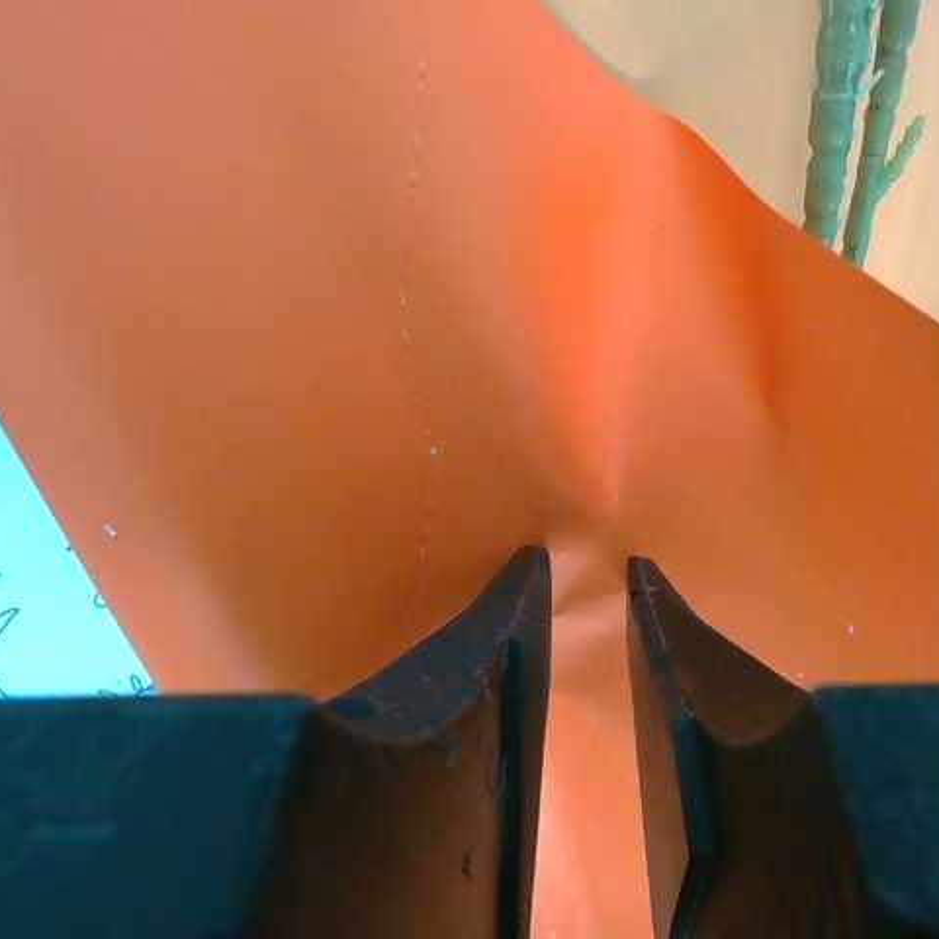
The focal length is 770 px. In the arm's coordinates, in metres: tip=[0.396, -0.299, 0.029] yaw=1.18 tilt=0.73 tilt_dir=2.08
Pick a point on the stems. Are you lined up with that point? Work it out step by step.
Stems: pixel (849, 118)
Spot straight below the gripper: (554, 543)
Offset right in the image ≈ 0.058 m
Offset up in the image ≈ 0.083 m
Image right, in the arm's axes = (cos(yaw), sin(yaw)) = (cos(1.18), sin(1.18)) = (0.381, 0.925)
Image up, in the arm's axes = (-sin(yaw), cos(yaw)) = (-0.925, 0.381)
Move = offset right × image right + offset up × image up = 0.058 × (0.381, 0.925) + 0.083 × (-0.925, 0.381) = (-0.055, 0.085) m
Goal = tip + move = (0.396, -0.299) + (-0.055, 0.085) = (0.341, -0.214) m
Distance to move = √((-0.055)² + 0.085²) = 0.101 m
Lined up (within 0.02 m)? 0.101 ≥ 0.02, so no
